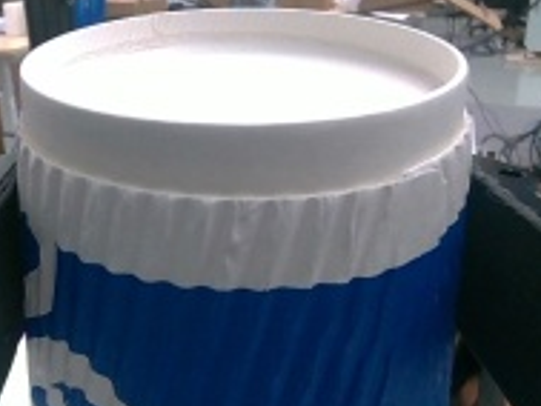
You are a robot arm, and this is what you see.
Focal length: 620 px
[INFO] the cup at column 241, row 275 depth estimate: 69 mm
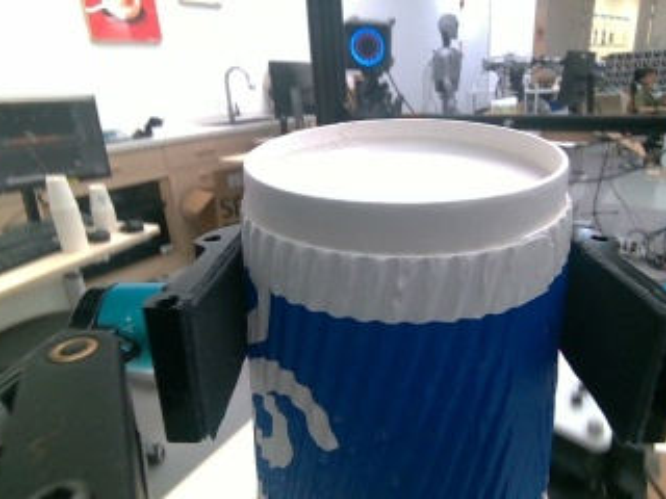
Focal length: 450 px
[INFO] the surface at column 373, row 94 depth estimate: 1327 mm
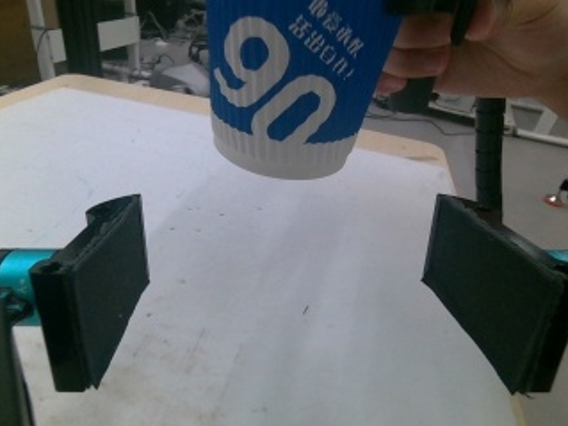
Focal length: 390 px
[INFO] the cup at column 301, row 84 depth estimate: 116 mm
